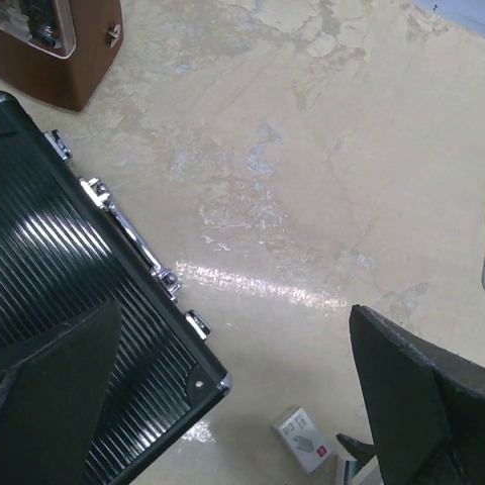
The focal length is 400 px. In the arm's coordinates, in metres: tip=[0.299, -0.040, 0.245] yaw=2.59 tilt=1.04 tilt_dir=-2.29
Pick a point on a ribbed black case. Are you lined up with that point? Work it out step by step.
Ribbed black case: at (24, 253)
Going straight down, the gripper lands at: (183, 313)
Error right in the picture ≈ -0.115 m
Error up in the picture ≈ 0.042 m
Picture right, in the arm's axes = (cos(yaw), sin(yaw)) = (cos(2.59), sin(2.59)) = (-0.852, 0.524)
Picture up, in the arm's axes = (-sin(yaw), cos(yaw)) = (-0.524, -0.852)
Move = error right × picture right + error up × picture up = -0.115 × (-0.852, 0.524) + 0.042 × (-0.524, -0.852) = (0.076, -0.096) m
Target = tip + move = (0.299, -0.040) + (0.076, -0.096) = (0.375, -0.136) m
Length of the move = √(0.076² + (-0.096)²) = 0.122 m
Lined up (within 0.02 m)? 0.122 ≥ 0.02, so no
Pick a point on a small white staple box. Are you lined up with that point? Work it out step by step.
Small white staple box: at (296, 429)
Going straight down, the gripper lands at: (183, 313)
Error right in the picture ≈ 0.114 m
Error up in the picture ≈ -0.107 m
Picture right, in the arm's axes = (cos(yaw), sin(yaw)) = (cos(2.59), sin(2.59)) = (-0.852, 0.524)
Picture up, in the arm's axes = (-sin(yaw), cos(yaw)) = (-0.524, -0.852)
Move = error right × picture right + error up × picture up = 0.114 × (-0.852, 0.524) + (-0.107) × (-0.524, -0.852) = (-0.041, 0.151) m
Target = tip + move = (0.299, -0.040) + (-0.041, 0.151) = (0.258, 0.111) m
Length of the move = √((-0.041)² + 0.151²) = 0.156 m
Lined up (within 0.02 m)? 0.156 ≥ 0.02, so no
